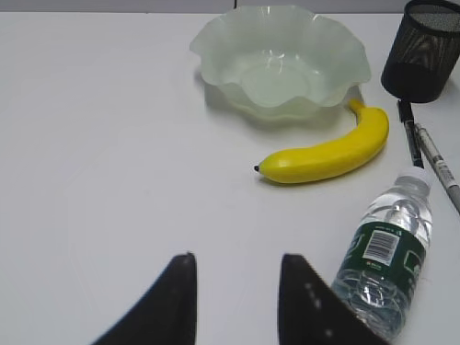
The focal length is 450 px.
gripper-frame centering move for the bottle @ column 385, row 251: 11.9 centimeters right, then 11.4 centimeters down
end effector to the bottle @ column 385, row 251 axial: 20.8 centimeters
